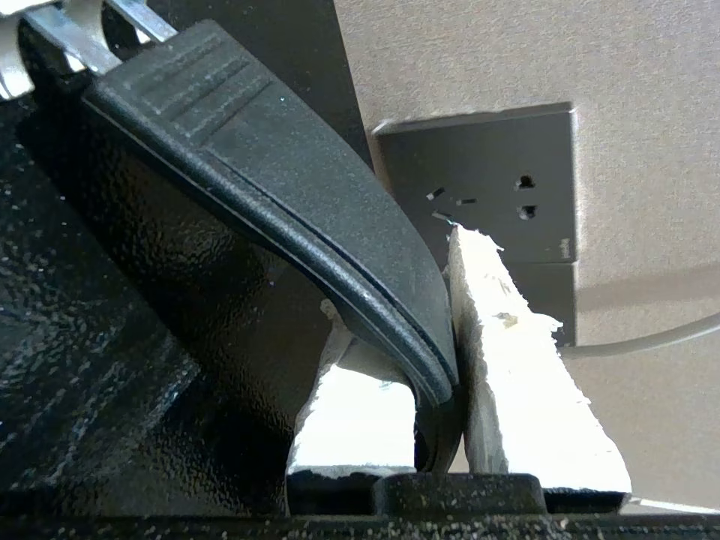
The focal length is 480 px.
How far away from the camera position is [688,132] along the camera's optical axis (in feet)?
0.70

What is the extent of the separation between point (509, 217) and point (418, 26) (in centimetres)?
11.0

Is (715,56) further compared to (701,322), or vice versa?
(701,322)

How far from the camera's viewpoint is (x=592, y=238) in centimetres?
26.8

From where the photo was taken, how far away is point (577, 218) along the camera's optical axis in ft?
0.85

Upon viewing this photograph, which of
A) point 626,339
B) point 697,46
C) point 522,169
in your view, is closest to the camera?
point 697,46

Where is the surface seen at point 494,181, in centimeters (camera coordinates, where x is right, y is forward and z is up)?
(7.1, 25.1, 4.7)

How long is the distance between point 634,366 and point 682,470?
0.16m

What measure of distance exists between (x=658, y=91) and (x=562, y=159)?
50 mm

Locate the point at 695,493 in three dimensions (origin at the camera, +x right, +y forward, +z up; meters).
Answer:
(0.326, 0.443, -0.217)

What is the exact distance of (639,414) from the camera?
376mm

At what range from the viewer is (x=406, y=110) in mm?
241

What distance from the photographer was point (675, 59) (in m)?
0.20

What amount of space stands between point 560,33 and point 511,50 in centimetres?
2.1

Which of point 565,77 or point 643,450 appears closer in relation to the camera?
point 565,77

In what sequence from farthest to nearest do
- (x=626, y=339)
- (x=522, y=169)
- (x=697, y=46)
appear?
(x=626, y=339) → (x=522, y=169) → (x=697, y=46)

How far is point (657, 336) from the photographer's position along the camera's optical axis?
313mm

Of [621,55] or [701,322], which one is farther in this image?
[701,322]

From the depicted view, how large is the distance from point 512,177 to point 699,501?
0.43m

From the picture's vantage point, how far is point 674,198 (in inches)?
9.38

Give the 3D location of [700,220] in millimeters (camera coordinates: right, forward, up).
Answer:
(181, 244, 26)

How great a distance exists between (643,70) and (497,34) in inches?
2.56

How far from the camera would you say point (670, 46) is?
0.630ft
